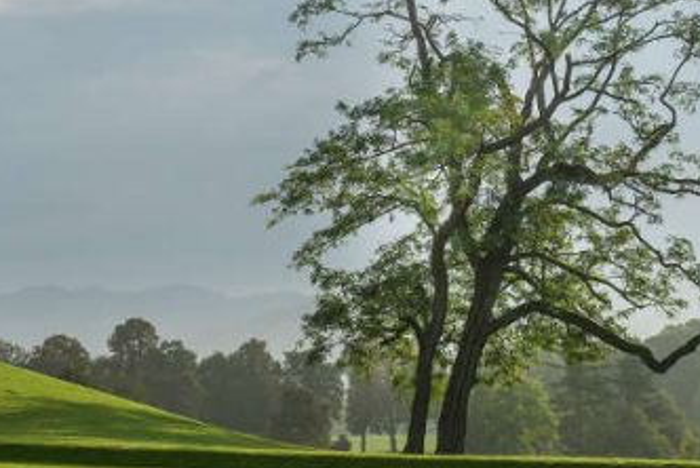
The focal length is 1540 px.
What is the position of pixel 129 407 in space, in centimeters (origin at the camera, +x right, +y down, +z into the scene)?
(-852, 674, 5933)

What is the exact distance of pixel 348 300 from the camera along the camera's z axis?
172 feet

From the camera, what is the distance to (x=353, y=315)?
173 feet

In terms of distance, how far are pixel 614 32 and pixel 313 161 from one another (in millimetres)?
11315

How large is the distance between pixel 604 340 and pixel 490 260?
498 centimetres

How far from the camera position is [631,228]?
5325 centimetres

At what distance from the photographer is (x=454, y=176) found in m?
50.8

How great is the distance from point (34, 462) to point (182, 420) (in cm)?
1826

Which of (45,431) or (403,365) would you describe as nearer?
(45,431)

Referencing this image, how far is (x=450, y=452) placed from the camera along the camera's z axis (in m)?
53.0

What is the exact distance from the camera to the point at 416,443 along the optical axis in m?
53.8

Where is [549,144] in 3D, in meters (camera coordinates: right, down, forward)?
(6.59, -2.98, 52.13)

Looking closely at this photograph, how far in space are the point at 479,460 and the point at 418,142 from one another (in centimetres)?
1340

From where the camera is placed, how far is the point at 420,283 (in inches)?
2067

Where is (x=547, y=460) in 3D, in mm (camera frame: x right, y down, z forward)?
(4879, 5644, 39138)

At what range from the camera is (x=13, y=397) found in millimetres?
56435

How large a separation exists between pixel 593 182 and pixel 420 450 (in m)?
10.7

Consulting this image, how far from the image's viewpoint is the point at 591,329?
5403 centimetres

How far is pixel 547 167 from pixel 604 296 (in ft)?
16.7
